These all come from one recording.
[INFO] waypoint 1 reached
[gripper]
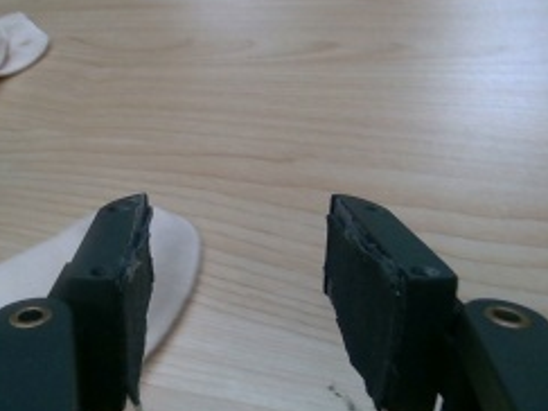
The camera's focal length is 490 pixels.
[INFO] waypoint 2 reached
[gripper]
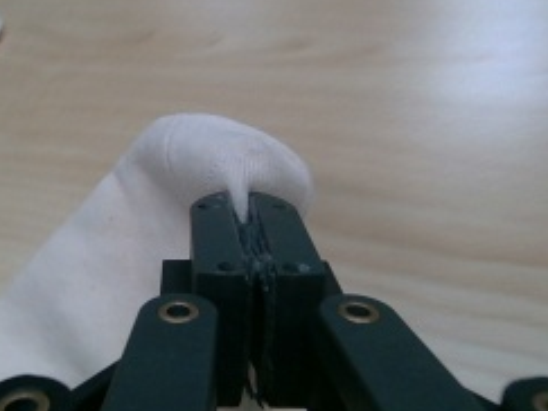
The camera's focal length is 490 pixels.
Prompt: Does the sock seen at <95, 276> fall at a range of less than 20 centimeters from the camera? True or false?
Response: true

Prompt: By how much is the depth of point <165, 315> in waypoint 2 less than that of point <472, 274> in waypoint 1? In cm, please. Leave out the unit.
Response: 11.7

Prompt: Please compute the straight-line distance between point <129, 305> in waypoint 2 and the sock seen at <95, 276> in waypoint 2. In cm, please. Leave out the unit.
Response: 1.2

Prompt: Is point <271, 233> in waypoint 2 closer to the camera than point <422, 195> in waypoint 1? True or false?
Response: true

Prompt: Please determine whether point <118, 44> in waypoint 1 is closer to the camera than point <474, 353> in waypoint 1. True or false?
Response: false

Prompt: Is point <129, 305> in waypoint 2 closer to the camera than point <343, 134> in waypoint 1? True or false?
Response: true

